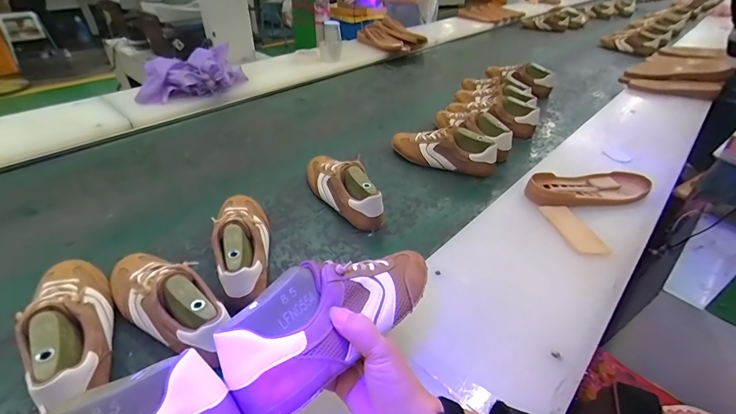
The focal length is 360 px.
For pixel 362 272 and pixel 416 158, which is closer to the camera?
pixel 362 272

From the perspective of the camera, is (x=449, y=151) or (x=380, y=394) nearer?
(x=380, y=394)

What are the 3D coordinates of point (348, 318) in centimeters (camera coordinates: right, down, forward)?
(-1.7, 9.9, 31.6)

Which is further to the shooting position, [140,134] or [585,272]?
[140,134]

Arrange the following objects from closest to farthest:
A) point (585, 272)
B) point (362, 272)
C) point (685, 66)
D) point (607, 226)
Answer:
point (362, 272) → point (585, 272) → point (607, 226) → point (685, 66)

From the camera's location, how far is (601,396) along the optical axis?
0.661 meters

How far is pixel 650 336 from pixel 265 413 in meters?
0.779

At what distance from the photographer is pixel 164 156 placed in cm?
89.4

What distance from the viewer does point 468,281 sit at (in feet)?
1.762

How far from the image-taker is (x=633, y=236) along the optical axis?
0.648 metres

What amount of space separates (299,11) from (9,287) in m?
1.765

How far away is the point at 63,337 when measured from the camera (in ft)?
1.371

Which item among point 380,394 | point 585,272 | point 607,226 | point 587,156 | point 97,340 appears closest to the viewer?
point 380,394

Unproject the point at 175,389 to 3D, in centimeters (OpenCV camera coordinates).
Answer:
(-13.1, 12.4, 24.4)

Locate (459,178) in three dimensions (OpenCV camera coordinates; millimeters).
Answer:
(222, -69, 866)

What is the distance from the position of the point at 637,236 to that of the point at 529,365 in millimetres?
385

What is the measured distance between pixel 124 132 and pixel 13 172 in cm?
24.5

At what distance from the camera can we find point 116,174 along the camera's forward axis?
0.827 meters

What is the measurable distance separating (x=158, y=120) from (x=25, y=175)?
0.321 meters

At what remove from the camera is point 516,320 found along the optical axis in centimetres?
48.1

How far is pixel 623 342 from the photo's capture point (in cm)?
74.2

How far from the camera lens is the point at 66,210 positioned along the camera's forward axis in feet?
2.358

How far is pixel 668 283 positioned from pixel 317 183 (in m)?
0.711
